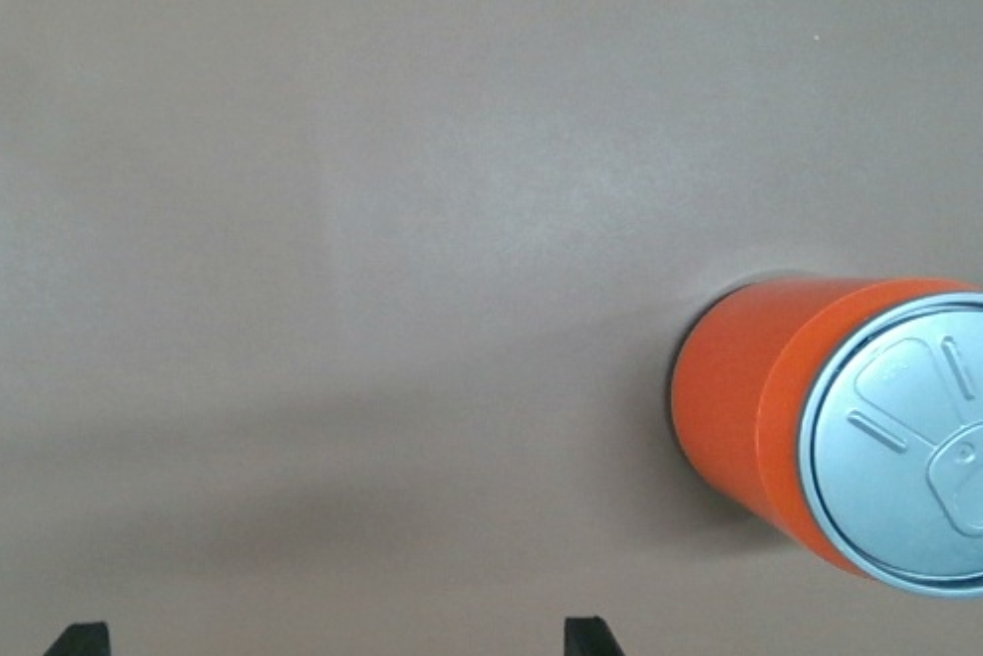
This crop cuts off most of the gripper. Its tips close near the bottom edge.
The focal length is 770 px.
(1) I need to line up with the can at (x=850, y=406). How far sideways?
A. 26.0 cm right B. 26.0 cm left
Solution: A
